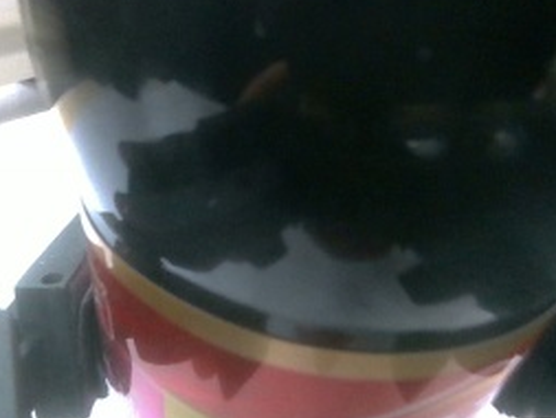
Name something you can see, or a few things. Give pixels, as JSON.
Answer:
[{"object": "label", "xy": [220, 401]}]

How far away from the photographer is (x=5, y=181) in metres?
0.261

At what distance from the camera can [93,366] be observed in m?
0.079

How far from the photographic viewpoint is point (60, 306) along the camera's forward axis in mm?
71

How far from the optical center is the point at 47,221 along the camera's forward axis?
238 mm

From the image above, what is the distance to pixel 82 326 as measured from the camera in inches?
2.97

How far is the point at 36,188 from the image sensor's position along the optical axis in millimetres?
259
